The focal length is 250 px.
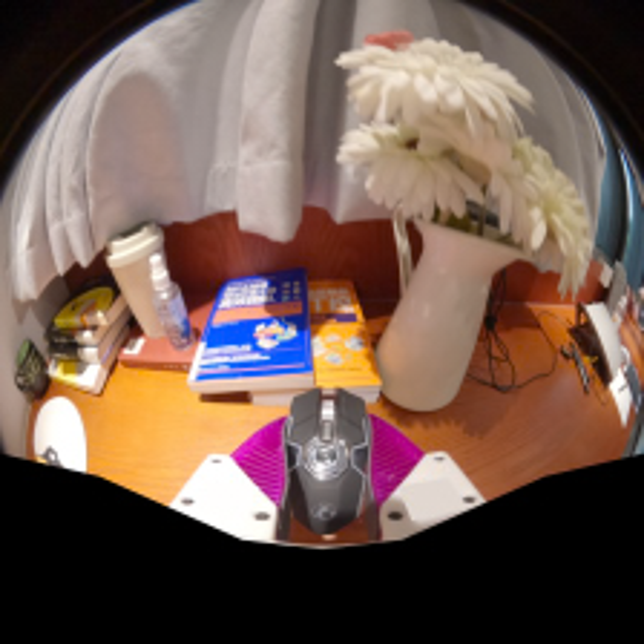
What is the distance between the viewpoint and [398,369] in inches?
10.54

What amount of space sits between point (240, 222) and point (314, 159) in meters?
0.12

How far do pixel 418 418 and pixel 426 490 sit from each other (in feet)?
0.74

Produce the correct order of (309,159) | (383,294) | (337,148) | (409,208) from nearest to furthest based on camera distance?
(409,208) → (337,148) → (309,159) → (383,294)

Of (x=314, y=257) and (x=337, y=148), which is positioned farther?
(x=314, y=257)

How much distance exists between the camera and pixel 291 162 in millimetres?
170

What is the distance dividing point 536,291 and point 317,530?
707 mm

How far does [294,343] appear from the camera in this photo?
284mm

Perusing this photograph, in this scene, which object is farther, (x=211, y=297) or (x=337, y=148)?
(x=211, y=297)

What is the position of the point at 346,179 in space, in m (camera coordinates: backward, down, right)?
(-0.233, -0.148, 0.025)

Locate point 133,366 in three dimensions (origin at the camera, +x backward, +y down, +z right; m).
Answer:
(-0.303, 0.070, -0.293)

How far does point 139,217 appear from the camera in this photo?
0.24m

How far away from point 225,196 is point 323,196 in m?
0.14

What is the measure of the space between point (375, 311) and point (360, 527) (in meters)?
0.33

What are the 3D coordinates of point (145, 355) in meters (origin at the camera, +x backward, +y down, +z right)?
(-0.299, 0.050, -0.261)

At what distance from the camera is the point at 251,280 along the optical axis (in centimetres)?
39.5

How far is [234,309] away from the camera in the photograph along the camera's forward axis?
13.42 inches

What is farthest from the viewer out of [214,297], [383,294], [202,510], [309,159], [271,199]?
[383,294]

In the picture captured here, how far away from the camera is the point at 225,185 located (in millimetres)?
291

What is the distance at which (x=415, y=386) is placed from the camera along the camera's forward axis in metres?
0.26

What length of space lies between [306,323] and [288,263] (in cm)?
14.1

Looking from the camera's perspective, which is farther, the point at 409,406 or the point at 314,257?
the point at 314,257

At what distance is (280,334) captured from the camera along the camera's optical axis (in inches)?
11.64
